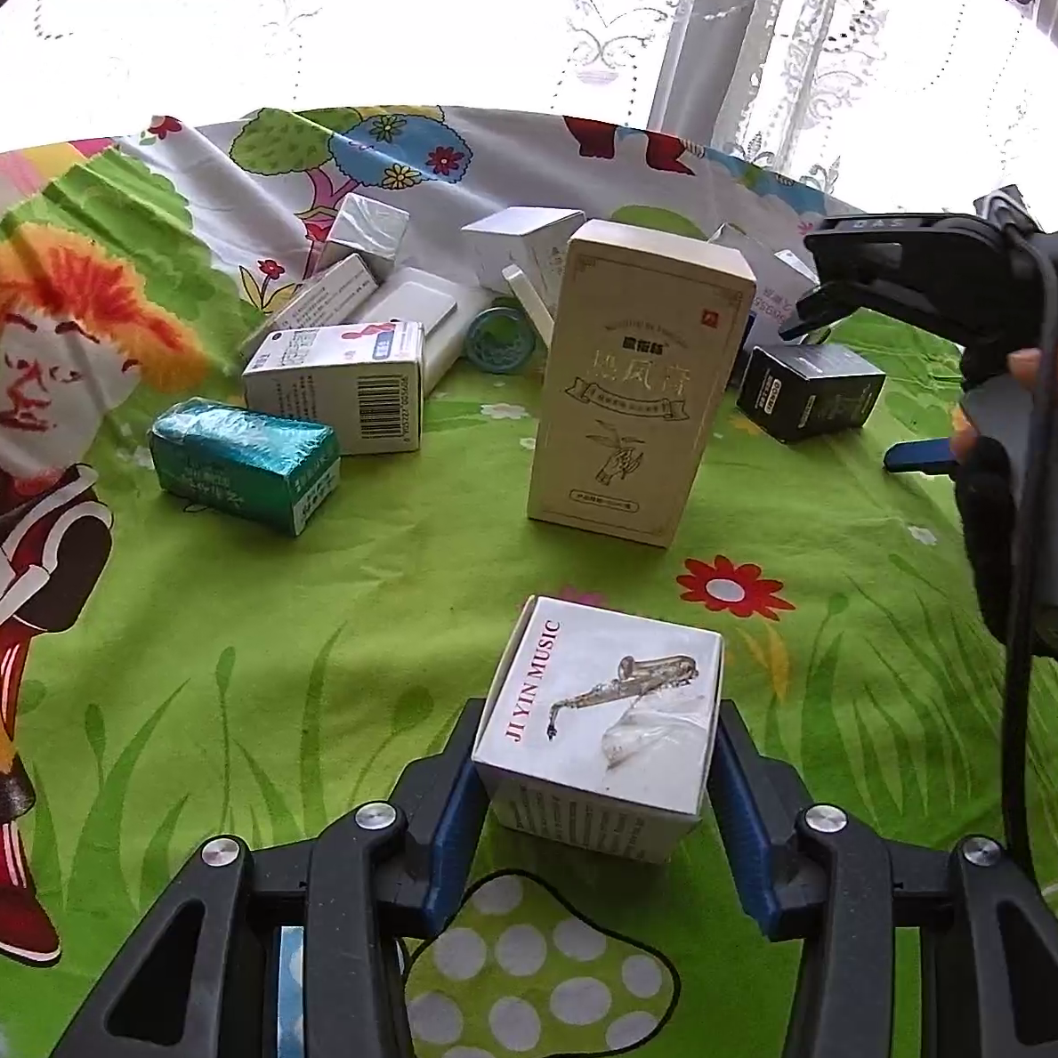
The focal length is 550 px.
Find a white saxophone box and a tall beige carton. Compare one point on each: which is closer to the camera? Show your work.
White saxophone box: at (608, 718), depth ≈ 8.5 cm
Tall beige carton: at (638, 379), depth ≈ 14.8 cm
Comparison: 8.5 < 14.8
Answer: white saxophone box
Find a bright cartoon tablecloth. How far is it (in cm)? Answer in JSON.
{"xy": [162, 665], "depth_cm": 11.7}
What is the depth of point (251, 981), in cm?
4.5
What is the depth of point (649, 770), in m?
0.081
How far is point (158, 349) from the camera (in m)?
0.157
